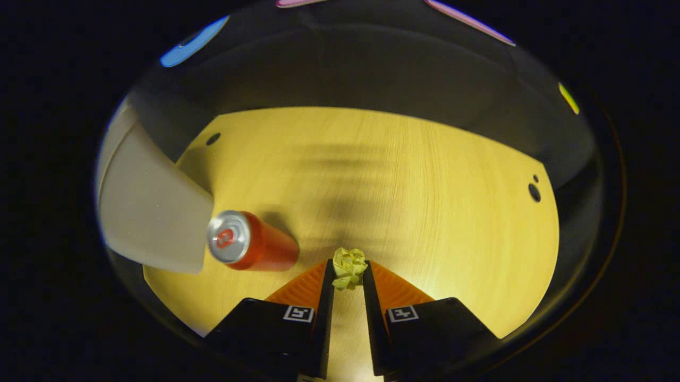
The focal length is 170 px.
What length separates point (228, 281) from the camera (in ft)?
0.618

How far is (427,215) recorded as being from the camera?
0.215 meters

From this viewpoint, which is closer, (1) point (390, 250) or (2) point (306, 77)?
(1) point (390, 250)

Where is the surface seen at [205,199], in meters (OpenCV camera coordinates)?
(-0.240, 0.008, 0.229)

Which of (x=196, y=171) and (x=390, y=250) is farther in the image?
(x=196, y=171)

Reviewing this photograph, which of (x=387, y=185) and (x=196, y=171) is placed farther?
(x=196, y=171)

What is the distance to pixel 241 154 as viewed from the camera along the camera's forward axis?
0.303 m

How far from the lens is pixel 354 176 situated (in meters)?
0.253

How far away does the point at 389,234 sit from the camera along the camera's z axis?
20.8 centimetres

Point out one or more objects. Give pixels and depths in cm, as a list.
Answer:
- crumpled yellow paper (348, 268): 13.1 cm
- red pop can (249, 246): 12.0 cm
- yellow wooden table (414, 201): 22.6 cm

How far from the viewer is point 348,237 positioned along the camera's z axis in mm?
212

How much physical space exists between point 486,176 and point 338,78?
1.184 ft

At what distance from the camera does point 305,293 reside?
0.089 metres

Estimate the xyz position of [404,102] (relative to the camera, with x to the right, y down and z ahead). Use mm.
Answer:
(128, -214, 281)

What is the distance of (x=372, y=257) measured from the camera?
0.644 ft

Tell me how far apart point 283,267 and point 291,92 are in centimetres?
39.8

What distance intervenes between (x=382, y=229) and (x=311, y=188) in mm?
122

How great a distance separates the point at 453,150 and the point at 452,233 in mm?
179
